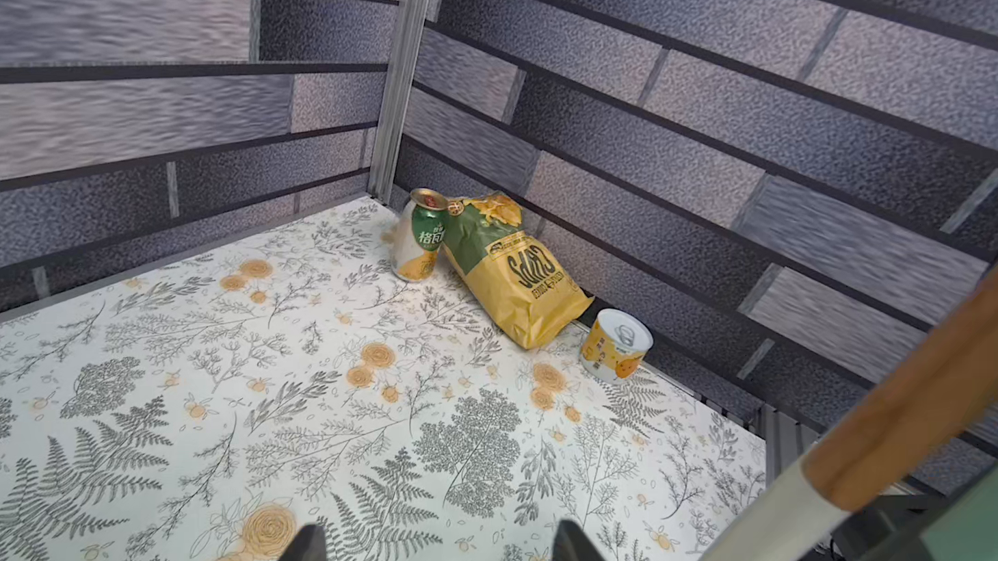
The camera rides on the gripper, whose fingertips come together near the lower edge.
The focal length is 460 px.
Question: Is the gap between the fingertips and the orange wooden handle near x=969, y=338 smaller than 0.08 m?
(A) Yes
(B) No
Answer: B

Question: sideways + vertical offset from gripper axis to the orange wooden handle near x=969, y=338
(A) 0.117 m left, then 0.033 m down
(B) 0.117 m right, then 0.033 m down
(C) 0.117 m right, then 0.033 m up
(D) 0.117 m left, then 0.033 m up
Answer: C

